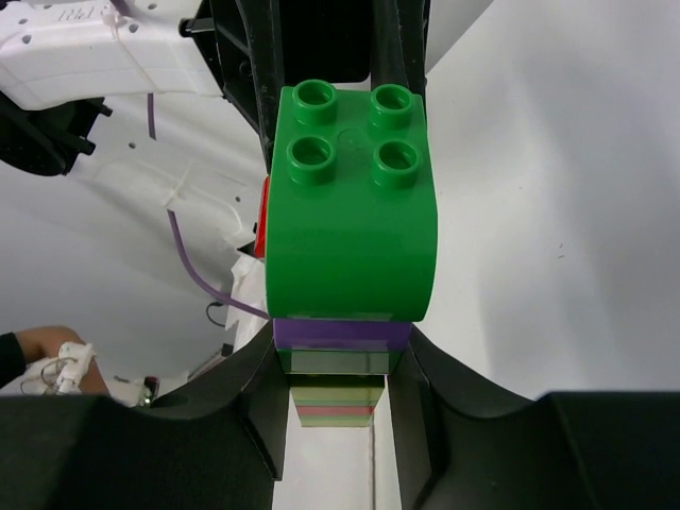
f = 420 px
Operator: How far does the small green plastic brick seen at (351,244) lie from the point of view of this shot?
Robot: 7.6 cm
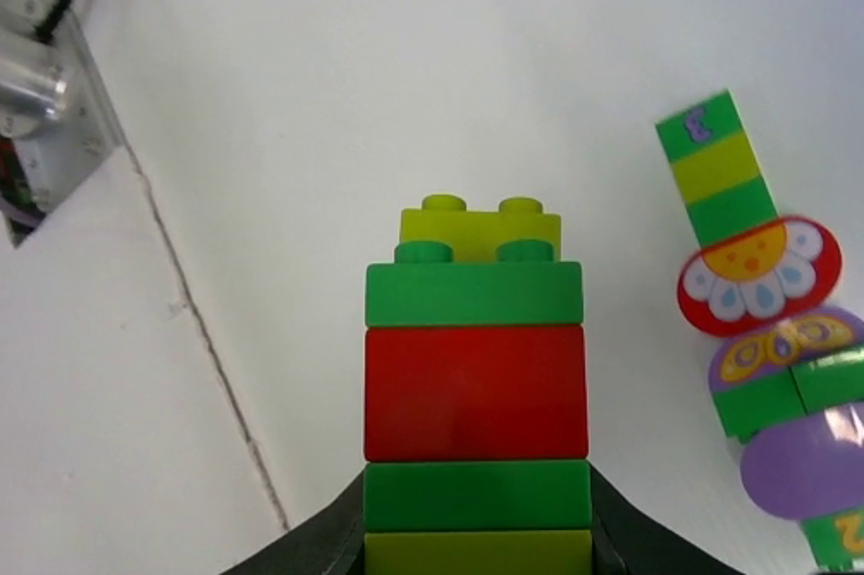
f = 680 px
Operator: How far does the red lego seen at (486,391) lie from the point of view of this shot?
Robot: 9.5 cm
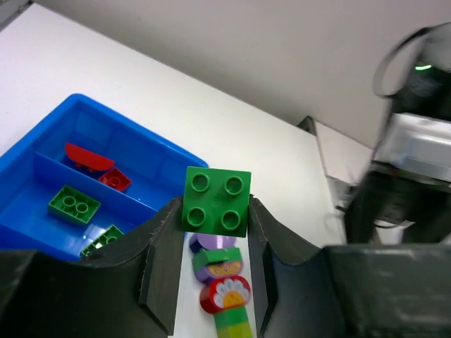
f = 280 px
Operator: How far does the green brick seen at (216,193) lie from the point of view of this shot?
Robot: 13.1 cm
